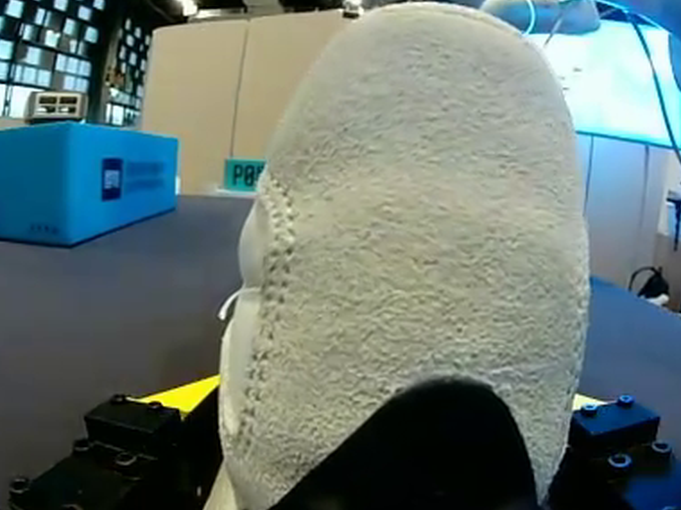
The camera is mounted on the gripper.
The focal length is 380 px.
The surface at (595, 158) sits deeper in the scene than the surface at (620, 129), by 25 inches.
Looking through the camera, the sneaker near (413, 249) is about 2 inches away.
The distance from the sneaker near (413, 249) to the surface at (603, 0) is 21 inches.
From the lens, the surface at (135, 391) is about 6 inches away.
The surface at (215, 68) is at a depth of 89 inches.
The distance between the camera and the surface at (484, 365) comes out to 2 inches.
